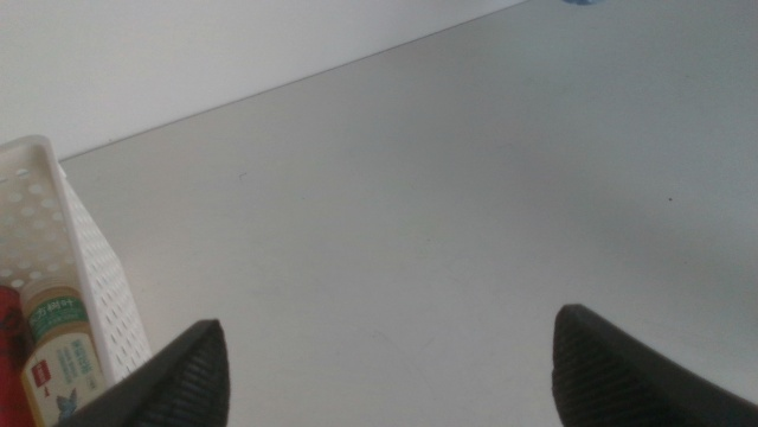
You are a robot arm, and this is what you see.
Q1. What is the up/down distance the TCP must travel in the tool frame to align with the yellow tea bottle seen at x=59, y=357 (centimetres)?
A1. down: 15.4cm

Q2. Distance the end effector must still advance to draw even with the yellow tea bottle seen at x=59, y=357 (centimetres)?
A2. ~21.3cm

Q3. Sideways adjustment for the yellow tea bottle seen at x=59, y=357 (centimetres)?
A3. left: 22.4cm

